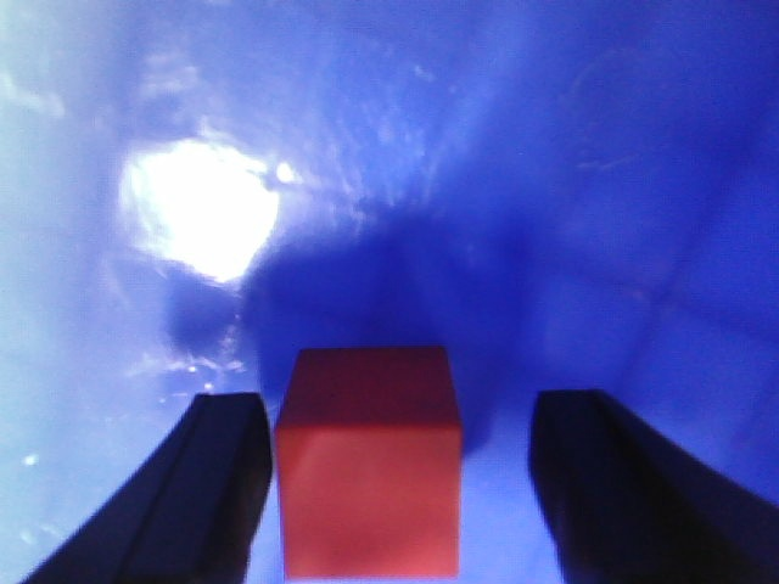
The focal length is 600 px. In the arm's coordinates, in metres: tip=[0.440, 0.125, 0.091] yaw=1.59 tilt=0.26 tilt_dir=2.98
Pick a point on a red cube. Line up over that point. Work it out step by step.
Red cube: pixel (369, 476)
Spot straight below the gripper: (388, 423)
Error right in the picture ≈ -0.003 m
Error up in the picture ≈ -0.010 m
Picture right, in the arm's axes = (cos(yaw), sin(yaw)) = (cos(1.59), sin(1.59)) = (-0.019, 1.000)
Picture up, in the arm's axes = (-sin(yaw), cos(yaw)) = (-1.000, -0.019)
Move = error right * picture right + error up * picture up = -0.003 * (-0.019, 1.000) + (-0.010) * (-1.000, -0.019) = (0.010, -0.003) m
New position = tip + move = (0.440, 0.125) + (0.010, -0.003) = (0.450, 0.122) m
Length of the move = sqrt(0.010^2 + (-0.003)^2) = 0.010 m
Lined up to begin with (within 0.02 m)? 0.010 < 0.02, so yes
